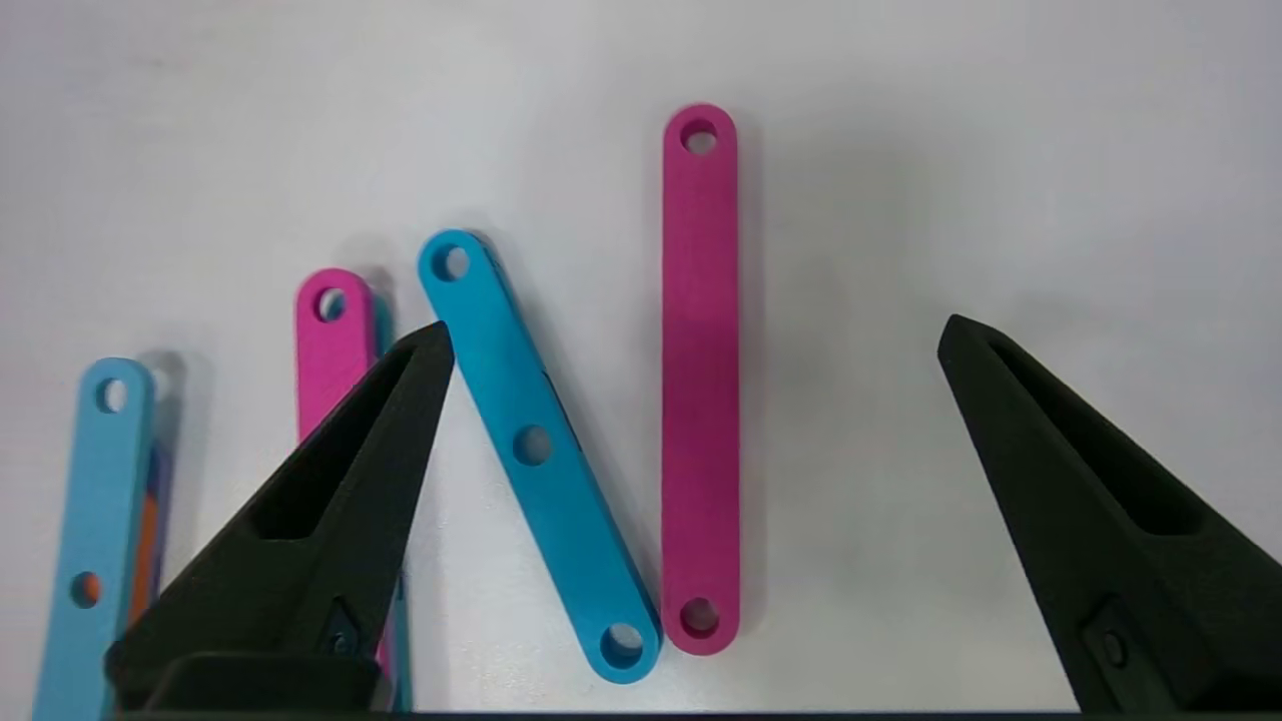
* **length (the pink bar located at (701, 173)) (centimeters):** 12.8
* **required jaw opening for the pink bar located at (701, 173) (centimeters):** 1.7
